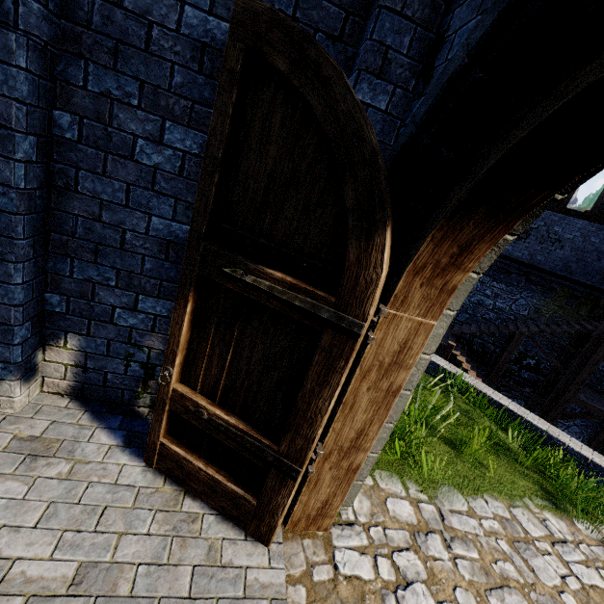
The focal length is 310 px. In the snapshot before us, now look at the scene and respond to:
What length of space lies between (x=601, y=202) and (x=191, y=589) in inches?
818

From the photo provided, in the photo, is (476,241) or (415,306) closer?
(476,241)

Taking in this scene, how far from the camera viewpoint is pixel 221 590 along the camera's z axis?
85.1 inches

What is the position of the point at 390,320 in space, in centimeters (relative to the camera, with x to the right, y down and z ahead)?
(59, 12, 204)

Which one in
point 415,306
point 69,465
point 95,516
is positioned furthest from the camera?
point 69,465

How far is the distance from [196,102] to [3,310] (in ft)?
7.43

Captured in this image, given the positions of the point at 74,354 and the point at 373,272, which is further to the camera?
the point at 74,354

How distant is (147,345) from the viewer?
309 cm

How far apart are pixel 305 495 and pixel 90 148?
3.28 metres

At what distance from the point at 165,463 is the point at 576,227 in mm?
19151

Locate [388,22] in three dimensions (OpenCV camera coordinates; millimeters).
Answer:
(594, -1909, 2115)

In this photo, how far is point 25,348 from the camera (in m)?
2.72

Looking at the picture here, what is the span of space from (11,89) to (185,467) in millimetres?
2973

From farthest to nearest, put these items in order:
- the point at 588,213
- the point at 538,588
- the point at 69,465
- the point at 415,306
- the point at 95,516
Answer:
the point at 588,213 > the point at 538,588 > the point at 69,465 > the point at 95,516 > the point at 415,306

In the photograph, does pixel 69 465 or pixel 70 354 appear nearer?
pixel 69 465

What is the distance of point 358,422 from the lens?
2.34m

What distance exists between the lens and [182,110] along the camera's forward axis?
2388mm

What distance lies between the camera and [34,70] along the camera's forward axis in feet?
6.70

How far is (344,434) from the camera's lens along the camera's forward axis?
2373 millimetres

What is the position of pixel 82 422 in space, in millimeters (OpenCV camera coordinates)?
(-2138, 1176, 2996)

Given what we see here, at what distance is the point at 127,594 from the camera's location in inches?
78.3

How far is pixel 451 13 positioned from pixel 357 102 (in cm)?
123

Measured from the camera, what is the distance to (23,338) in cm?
266
